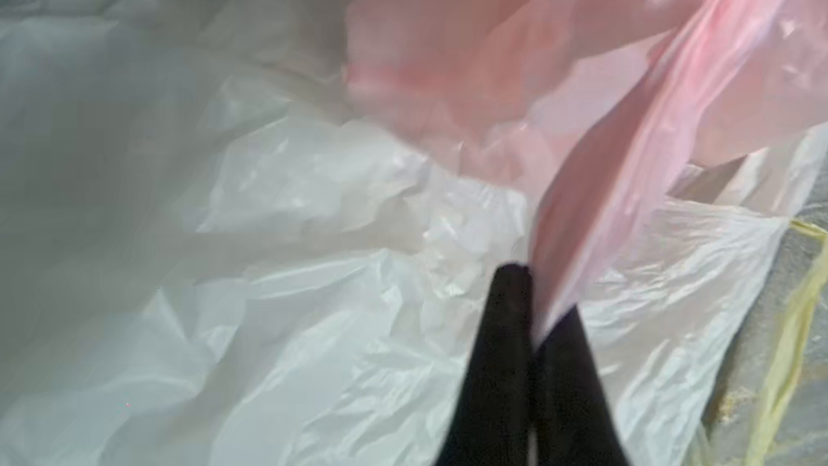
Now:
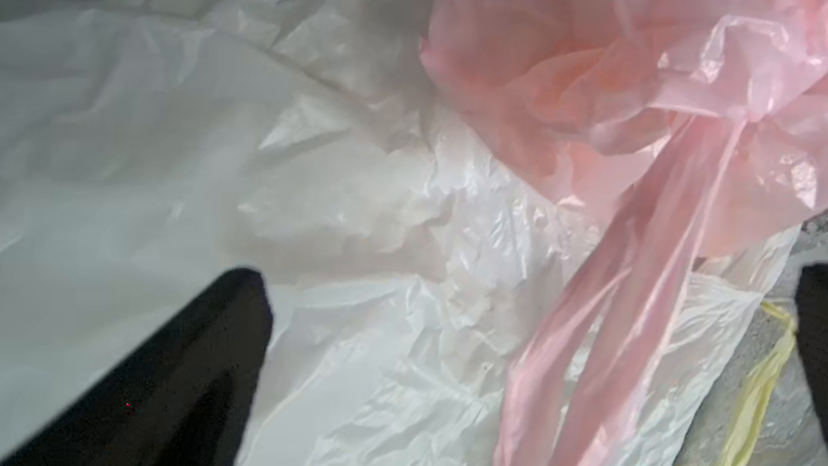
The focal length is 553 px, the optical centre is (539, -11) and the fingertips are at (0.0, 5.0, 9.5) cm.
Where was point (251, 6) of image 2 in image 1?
out of view
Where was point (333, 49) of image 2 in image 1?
[270, 27]
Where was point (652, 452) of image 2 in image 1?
[670, 406]
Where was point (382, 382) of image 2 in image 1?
[360, 366]
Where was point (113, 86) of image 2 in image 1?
[5, 95]
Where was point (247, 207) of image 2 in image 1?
[180, 204]
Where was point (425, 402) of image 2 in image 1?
[415, 381]
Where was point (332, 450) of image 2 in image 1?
[310, 445]
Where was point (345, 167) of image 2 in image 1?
[294, 147]
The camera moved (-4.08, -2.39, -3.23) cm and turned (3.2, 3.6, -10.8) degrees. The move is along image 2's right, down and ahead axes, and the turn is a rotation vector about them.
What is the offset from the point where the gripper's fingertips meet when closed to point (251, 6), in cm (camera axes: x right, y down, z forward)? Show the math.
Match in image 1: out of view, so can't triangulate
Depth: about 27.2 cm
Right of the camera = (x - centre x) * depth / focal length = (251 - 539) * 27.2 / 553 = -14.2 cm
Down from the camera = (y - centre y) * depth / focal length = (6 - (-11)) * 27.2 / 553 = 0.8 cm
Offset = (right, down, depth) - fingertips = (-14.2, 0.8, 27.2) - (0.0, 5.0, 9.5) = (-14.2, -4.2, 17.7) cm
Between the fingers? no
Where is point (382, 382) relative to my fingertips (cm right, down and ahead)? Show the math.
Match in image 1: (360, 366)
Lens distortion: small
With the camera's turn undone = (360, 366) rotated by (-3.2, -3.6, 10.8) degrees = (237, 377)
Parallax in x = 237 - 382 = -145 px
Pixels from centre = 237 - 539 = -302 px
Depth = (focal length * move right - pixels from centre * move ahead) / parallax = (553 * (-4.08) - (-302) * (-3.23)) / (-145) = (-2256.24 - 975.46) / (-145) = -3231.7 / (-145) = 22.3 cm
Right of the camera: about -6.4 cm
Down from the camera: about 14.9 cm
Offset = (right, down, depth) - fingertips = (-6.4, 14.9, 22.3) - (0.0, 5.0, 9.5) = (-6.4, 9.9, 12.8) cm
Between the fingers? no
